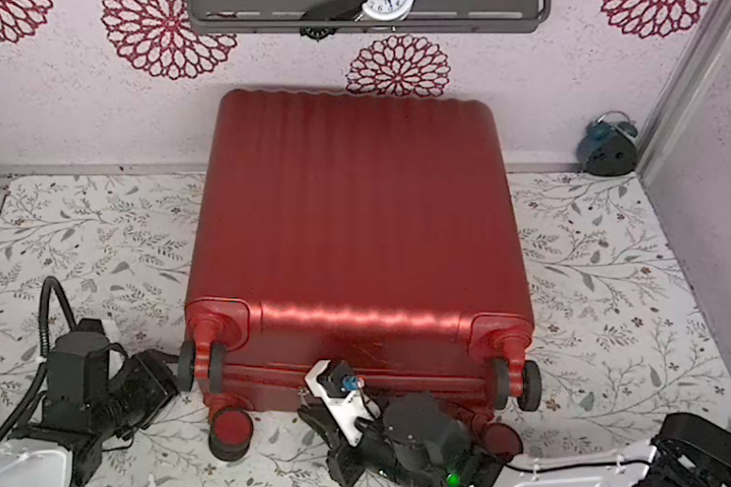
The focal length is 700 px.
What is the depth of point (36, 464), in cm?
60.0
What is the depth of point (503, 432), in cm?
88.4
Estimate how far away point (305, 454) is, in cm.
91.4
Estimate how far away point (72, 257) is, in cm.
111.7
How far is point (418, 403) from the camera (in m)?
0.69
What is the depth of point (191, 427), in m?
0.94
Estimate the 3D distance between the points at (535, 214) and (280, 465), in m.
0.61
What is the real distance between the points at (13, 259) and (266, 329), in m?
0.54
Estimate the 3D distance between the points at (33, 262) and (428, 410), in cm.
70.1
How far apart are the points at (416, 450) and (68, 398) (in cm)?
35.1
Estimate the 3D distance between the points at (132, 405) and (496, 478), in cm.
39.7
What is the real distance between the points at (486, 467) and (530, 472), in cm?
7.3
